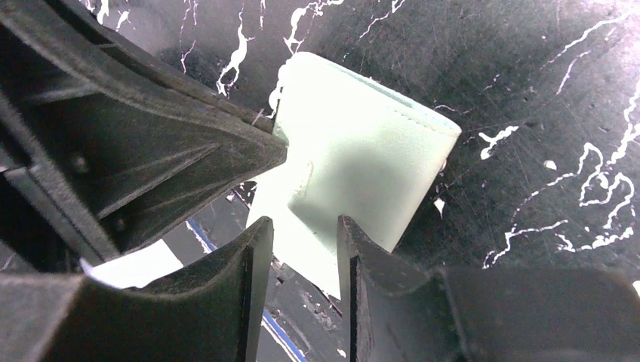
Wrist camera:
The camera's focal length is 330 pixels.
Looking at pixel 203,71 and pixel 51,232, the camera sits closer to pixel 51,232.
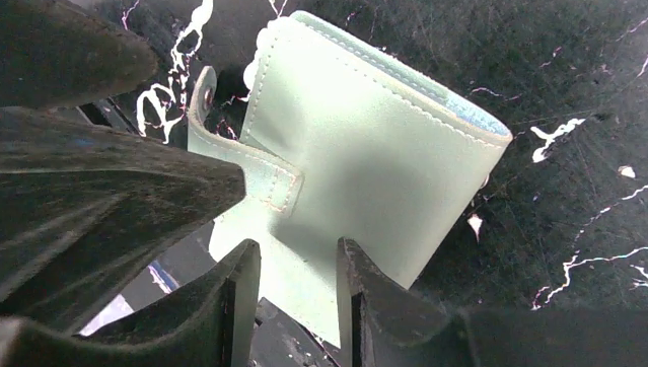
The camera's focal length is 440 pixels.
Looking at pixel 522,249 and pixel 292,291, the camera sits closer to pixel 522,249.
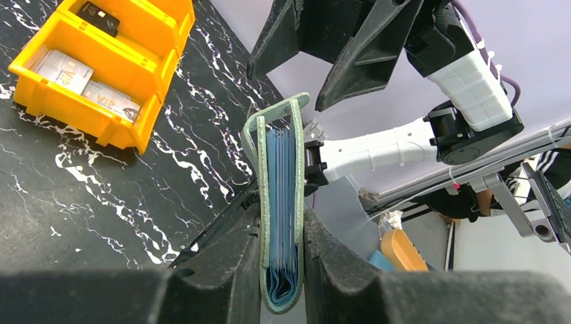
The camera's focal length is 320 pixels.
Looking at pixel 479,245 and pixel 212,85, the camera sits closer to pixel 212,85.
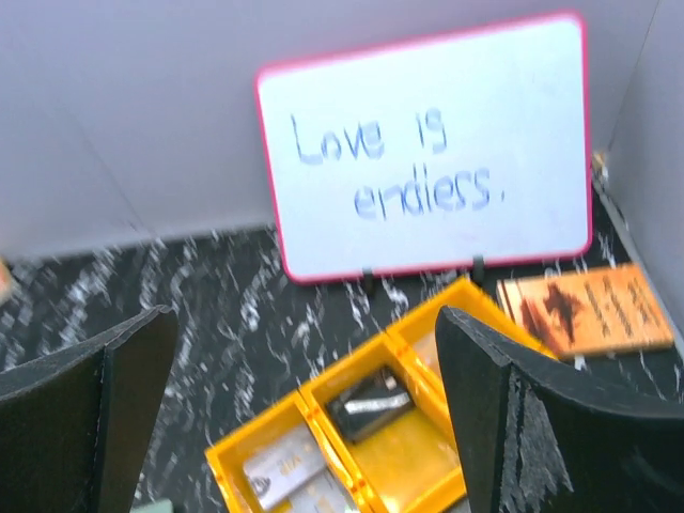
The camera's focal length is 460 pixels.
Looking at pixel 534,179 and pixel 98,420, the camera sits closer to pixel 98,420.
